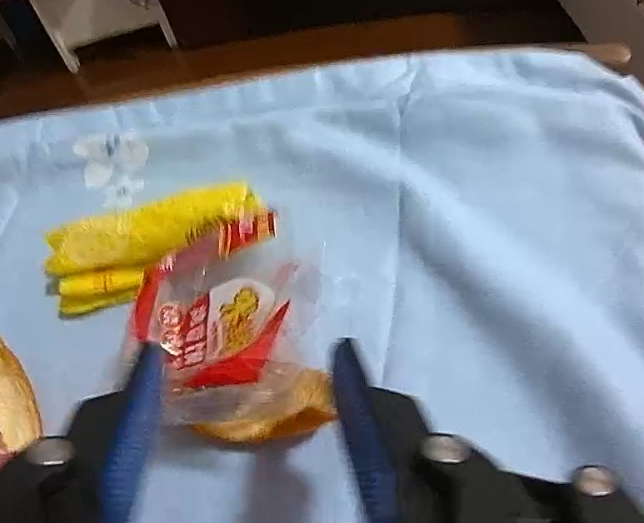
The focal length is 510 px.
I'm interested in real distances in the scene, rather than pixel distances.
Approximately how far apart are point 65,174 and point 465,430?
0.230 m

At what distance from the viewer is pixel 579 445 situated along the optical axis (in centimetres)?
13.3

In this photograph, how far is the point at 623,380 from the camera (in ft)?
0.447

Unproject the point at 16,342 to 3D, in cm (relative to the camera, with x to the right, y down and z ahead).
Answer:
(-13.4, 3.9, 19.7)

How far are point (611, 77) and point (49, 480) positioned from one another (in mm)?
258

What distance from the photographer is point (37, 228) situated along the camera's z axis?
23.5 centimetres

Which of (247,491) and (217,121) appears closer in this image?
(247,491)

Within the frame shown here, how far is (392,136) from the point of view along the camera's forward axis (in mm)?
213

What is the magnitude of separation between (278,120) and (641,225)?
165 mm

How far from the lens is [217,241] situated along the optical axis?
0.177 m

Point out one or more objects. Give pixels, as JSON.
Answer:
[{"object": "clear red-printed plastic bag", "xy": [229, 320]}]

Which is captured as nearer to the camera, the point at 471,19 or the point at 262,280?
the point at 262,280

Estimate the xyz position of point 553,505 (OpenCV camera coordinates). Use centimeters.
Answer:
(4.0, 4.1, 7.4)

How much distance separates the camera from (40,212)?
0.241 metres

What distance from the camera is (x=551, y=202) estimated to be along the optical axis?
0.182 meters

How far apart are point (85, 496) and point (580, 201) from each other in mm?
185

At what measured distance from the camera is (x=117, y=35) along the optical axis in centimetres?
140.2

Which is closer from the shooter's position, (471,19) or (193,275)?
(193,275)
